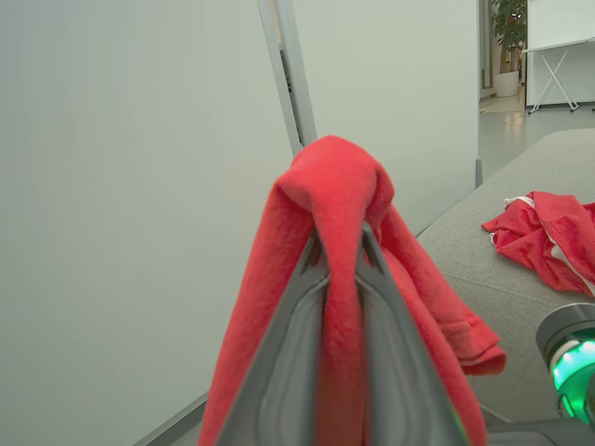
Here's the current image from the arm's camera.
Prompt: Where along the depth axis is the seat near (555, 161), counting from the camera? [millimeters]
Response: 695

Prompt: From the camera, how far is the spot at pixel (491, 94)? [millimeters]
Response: 4314

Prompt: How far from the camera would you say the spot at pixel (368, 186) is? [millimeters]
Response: 102

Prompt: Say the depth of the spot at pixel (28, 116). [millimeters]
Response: 445

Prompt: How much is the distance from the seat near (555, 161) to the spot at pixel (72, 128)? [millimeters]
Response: 1018

